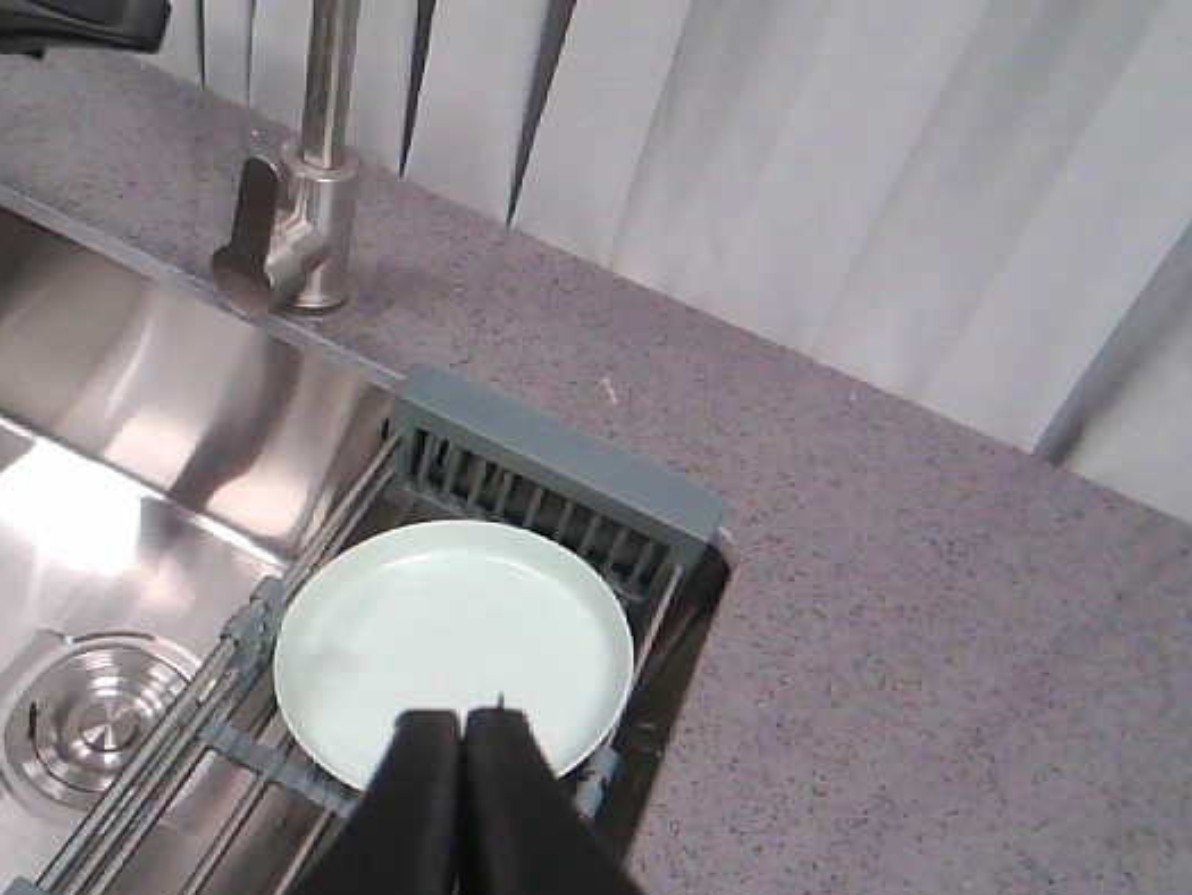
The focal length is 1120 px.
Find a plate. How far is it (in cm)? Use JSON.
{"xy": [439, 614], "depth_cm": 60.8}
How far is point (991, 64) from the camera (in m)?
0.583
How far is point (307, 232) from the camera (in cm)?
61.5
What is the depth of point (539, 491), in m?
0.633
